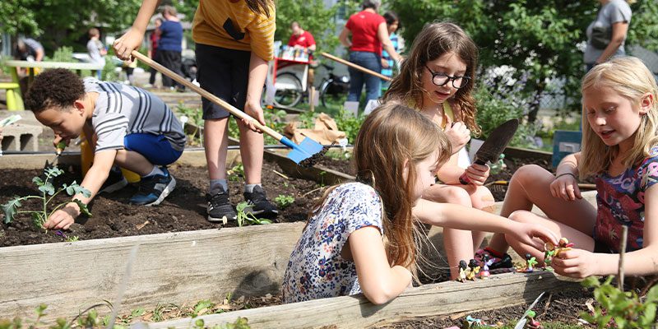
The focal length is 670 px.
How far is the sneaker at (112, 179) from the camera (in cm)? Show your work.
Edge pixels: (115, 166), (99, 194)
Real size across the view ≈ 19.1 cm
Size in pixels = √((115 − 99)² + (194 − 166)²) = 32 px
Depth = focal length × real size ÷ size in pixels = 670 × 19.1 ÷ 32 = 399.9 cm
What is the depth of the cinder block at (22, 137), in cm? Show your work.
Edge pixels: (2, 132), (42, 132)
Real size across the view ≈ 32.6 cm
Size in pixels = 42 − 2 = 40 px
Depth = focal length × real size ÷ size in pixels = 670 × 32.6 ÷ 40 = 546.0 cm
